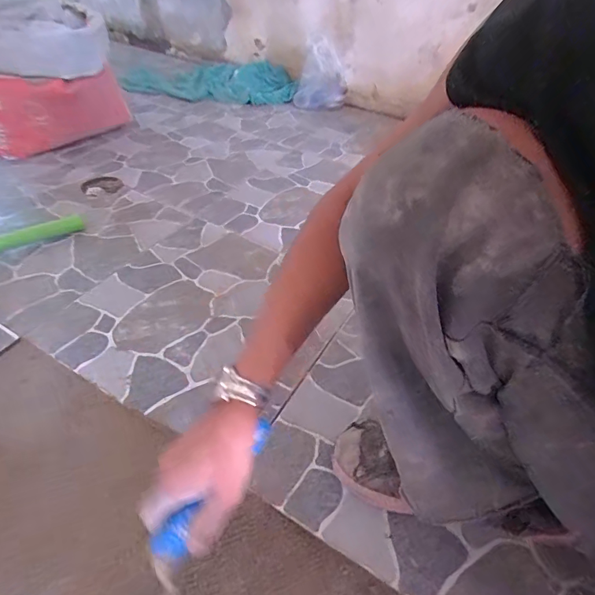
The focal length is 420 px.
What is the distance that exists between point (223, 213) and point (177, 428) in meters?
0.488

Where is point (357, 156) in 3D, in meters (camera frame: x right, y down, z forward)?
(0.160, -0.376, 1.108)

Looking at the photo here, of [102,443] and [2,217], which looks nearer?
[102,443]

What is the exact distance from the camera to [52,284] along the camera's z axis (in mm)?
714

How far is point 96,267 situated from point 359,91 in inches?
36.82

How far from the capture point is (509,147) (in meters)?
0.192

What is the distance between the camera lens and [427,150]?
0.212 m

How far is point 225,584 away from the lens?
0.438 metres

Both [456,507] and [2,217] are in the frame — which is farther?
[2,217]

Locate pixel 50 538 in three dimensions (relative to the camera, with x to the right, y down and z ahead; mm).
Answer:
(-277, 270, 466)

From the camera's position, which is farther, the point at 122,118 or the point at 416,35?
the point at 416,35

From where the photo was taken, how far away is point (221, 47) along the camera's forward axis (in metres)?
1.348

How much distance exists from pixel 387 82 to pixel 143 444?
1193mm

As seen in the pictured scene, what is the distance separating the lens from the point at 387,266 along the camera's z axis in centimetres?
23.2

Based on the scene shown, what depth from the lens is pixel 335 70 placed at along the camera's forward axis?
1.206 m

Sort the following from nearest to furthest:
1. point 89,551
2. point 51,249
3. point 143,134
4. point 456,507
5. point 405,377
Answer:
point 405,377 → point 456,507 → point 89,551 → point 51,249 → point 143,134

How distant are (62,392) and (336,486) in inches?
15.60

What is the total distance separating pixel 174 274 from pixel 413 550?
0.558 metres

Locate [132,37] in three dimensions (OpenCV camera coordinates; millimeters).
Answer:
(-560, -882, 1409)

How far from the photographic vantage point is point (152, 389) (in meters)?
0.589

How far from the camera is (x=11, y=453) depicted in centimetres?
52.4

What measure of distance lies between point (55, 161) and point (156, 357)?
2.083ft

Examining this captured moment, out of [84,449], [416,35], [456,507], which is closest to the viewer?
[456,507]
